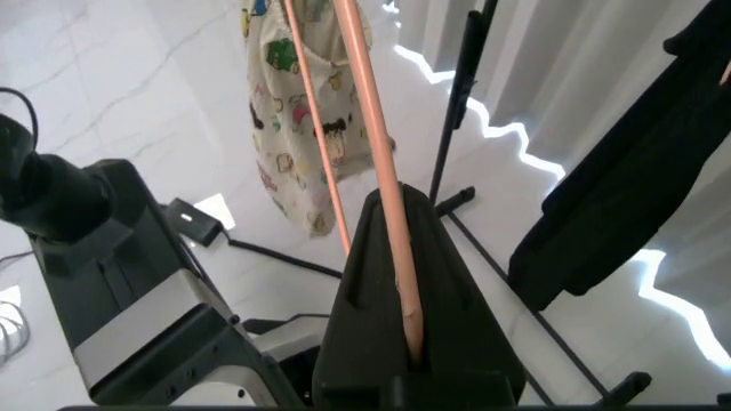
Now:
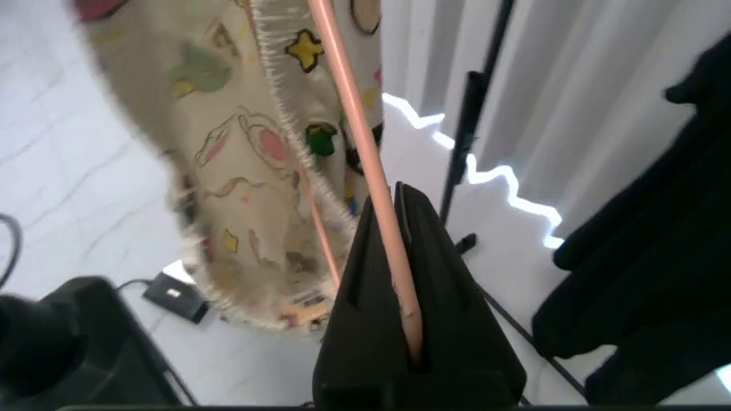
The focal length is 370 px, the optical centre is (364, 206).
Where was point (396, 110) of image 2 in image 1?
[411, 63]
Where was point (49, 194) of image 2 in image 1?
[75, 121]
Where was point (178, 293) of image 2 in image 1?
[191, 218]
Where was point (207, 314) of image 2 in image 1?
[217, 237]
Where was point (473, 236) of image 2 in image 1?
[472, 190]
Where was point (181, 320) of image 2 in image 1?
[191, 242]
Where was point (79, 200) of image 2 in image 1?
[103, 128]
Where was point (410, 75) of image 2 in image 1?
[428, 28]
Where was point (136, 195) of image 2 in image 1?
[156, 127]
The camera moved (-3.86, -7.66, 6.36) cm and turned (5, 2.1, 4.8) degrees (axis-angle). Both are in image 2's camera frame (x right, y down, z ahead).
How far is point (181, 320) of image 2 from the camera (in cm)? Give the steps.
Same point in image 1: (191, 242)
Lens distortion: small
Without the rotation = (191, 242) rotated by (-5, -2.1, -4.8) degrees = (177, 291)
Shift in y = 291 - 320 = -29 px
Pixels from centre = 291 - 206 = 85 px
Depth = (focal length · move down - pixels from centre · move ahead) / shift = (370 · (-7.66) - 85 · 6.36) / (-29) = (-2834.2 - 540.6) / (-29) = -3374.8 / (-29) = 116.4 cm
